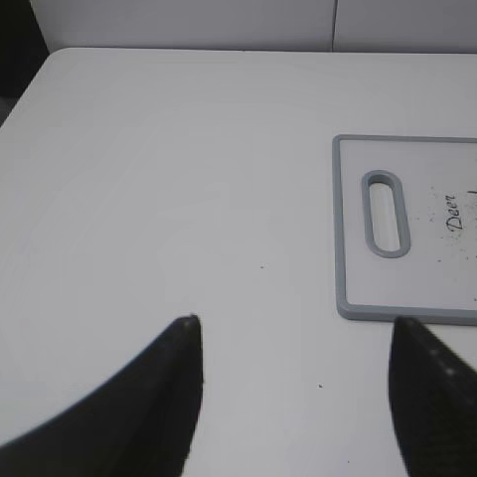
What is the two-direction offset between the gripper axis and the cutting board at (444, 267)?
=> Right 13.3 cm; down 11.1 cm.
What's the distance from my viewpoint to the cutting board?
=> Around 42.2 cm.
